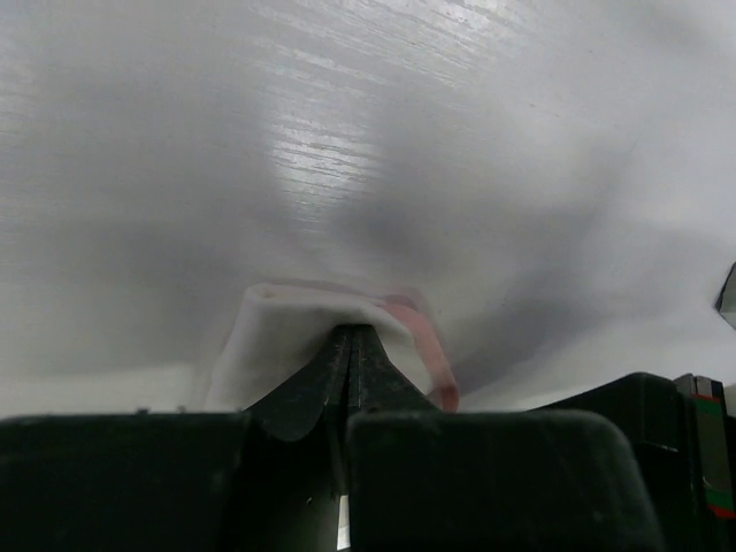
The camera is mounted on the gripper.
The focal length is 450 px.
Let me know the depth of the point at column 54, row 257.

Approx. 0.099 metres

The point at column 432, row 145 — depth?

Approx. 0.120 metres

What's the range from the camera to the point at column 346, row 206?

Approx. 0.121 metres

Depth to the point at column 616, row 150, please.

Approx. 0.151 metres

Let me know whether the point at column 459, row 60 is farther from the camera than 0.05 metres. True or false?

True

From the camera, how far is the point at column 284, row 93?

Approx. 0.097 metres

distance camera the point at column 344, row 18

Approx. 0.092 metres

